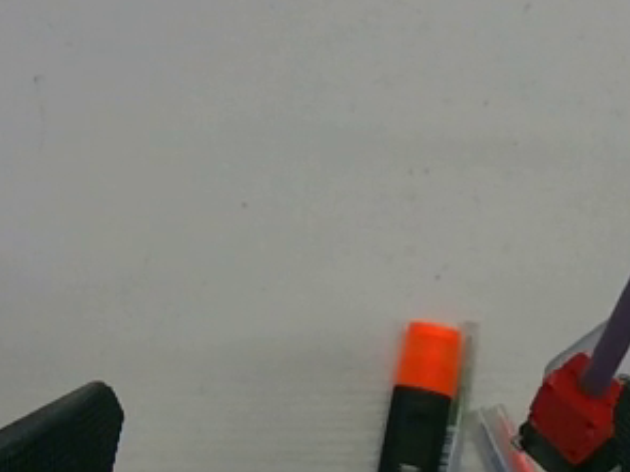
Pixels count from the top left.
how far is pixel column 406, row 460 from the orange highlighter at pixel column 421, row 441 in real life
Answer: 1.1 centimeters
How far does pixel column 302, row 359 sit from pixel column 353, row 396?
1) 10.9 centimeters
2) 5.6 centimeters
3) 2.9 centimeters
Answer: 3)
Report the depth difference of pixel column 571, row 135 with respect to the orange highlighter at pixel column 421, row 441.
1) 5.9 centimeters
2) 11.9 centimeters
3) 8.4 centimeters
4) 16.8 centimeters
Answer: 3)
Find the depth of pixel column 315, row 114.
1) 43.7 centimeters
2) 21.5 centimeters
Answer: 1)
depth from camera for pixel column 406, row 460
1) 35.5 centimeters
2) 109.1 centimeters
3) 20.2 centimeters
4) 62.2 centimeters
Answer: 1)
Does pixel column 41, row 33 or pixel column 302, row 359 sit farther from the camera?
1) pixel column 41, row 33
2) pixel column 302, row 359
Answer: 1)
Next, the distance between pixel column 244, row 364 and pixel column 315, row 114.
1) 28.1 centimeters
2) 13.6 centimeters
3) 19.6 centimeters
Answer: 2)
